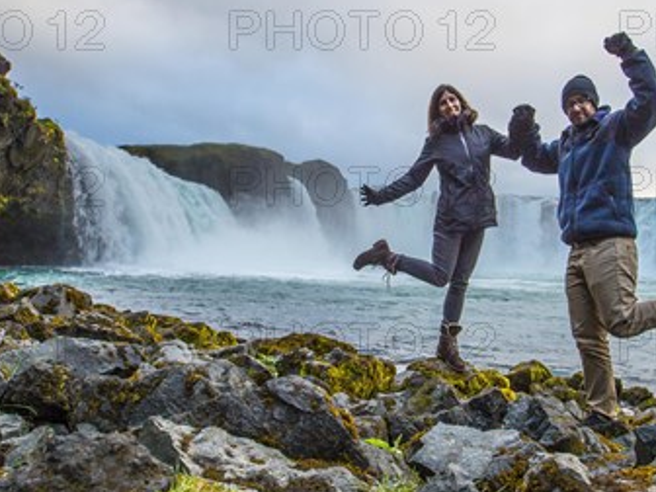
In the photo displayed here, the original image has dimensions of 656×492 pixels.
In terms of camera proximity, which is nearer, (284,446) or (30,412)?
(284,446)

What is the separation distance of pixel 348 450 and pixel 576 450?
5.32ft

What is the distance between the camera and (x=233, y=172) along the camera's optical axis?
76846 mm

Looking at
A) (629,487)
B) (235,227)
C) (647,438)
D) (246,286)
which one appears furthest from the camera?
(235,227)

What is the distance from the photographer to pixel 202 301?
15.8 metres

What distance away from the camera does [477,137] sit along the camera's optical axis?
605 centimetres

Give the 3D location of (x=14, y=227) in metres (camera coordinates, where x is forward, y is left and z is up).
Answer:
(32.07, 15.97, 1.00)

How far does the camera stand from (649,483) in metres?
1.58

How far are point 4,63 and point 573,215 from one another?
117 ft

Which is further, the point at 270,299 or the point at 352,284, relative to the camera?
the point at 352,284

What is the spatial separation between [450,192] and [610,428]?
115 inches

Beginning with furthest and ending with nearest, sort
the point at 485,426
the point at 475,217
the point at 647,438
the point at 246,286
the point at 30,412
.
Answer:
1. the point at 246,286
2. the point at 475,217
3. the point at 485,426
4. the point at 30,412
5. the point at 647,438

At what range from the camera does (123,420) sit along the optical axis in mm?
3101

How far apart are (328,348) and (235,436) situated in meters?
4.15

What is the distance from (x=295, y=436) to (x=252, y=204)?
214ft

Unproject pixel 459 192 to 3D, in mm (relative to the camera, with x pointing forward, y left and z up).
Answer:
(5915, -1459, 591)

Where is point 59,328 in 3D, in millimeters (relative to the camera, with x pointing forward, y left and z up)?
(6377, 2745, -866)

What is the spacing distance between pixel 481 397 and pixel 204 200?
1575 inches

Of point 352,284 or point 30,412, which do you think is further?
point 352,284

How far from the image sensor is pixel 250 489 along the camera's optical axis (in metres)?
2.17

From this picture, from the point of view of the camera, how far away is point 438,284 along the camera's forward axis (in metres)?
5.98

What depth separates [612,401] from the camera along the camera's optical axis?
4.27 metres

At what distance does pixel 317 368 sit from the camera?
5375mm
